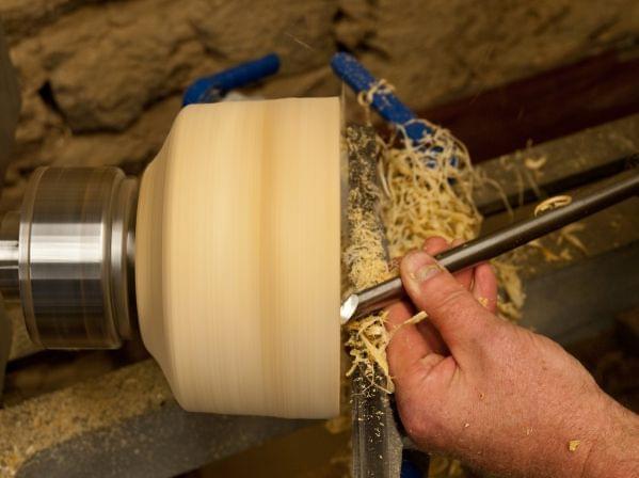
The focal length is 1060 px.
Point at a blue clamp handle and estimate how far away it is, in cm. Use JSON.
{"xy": [379, 99], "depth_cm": 72.8}
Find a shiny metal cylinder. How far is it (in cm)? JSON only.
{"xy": [75, 257], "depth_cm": 54.7}
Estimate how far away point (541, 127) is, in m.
0.965
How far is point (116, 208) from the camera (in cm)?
55.8
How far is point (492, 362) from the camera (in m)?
0.559
